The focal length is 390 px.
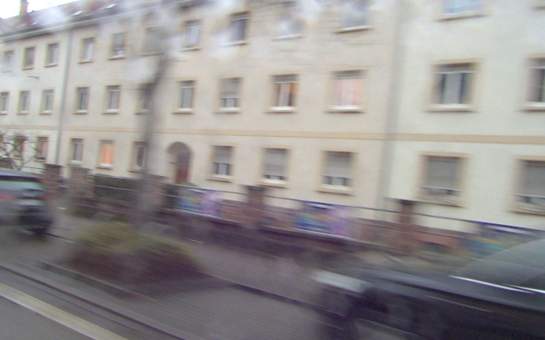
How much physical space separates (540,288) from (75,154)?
81.9 ft

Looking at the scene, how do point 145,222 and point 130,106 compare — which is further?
point 130,106

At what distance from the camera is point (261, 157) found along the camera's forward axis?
16.5 meters

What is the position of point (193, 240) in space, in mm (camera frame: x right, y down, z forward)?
(-2148, 1831, 10190)

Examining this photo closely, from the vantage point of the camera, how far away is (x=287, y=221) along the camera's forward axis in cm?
1561

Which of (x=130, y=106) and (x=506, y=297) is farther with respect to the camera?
(x=130, y=106)

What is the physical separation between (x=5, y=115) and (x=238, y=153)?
2064 centimetres

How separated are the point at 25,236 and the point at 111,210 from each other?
138 inches

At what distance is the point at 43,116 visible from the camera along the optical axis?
24.4m

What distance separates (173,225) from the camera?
34.6ft

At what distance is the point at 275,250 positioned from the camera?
356 inches

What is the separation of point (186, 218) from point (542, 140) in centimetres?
1077

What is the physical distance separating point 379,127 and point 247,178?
5.76 metres

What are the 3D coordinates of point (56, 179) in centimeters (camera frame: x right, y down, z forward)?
(-804, 34, 1385)

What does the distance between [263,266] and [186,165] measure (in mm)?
12312

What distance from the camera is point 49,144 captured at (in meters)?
23.9

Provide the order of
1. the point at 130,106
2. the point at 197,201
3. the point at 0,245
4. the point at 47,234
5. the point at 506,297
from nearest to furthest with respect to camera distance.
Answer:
the point at 506,297
the point at 0,245
the point at 47,234
the point at 197,201
the point at 130,106

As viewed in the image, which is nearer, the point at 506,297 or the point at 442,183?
the point at 506,297

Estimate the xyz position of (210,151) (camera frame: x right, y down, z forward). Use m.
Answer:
(-2.91, -0.83, 17.87)

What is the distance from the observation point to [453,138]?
1325cm

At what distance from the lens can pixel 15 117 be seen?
26.1 meters

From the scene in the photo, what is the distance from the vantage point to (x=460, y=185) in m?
13.1

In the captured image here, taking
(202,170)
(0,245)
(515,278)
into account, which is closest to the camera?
(515,278)
